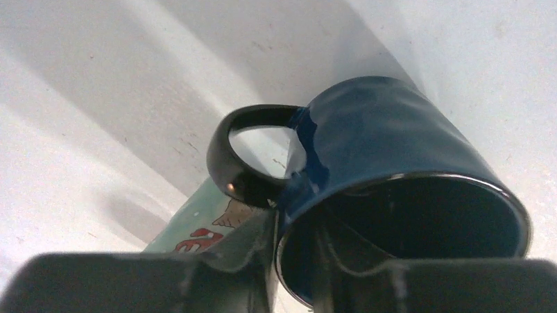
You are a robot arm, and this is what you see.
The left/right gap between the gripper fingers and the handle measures 1.8 cm left.
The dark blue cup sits 7.0 cm from the gripper's fingertips.
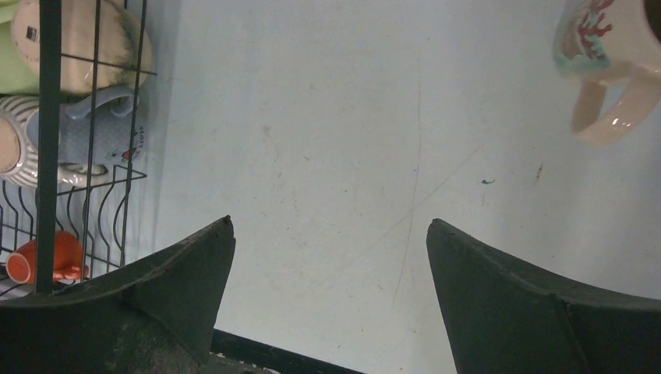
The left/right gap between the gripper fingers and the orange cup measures 33.6 cm left.
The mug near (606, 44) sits 21.2 cm from the gripper's fingertips.
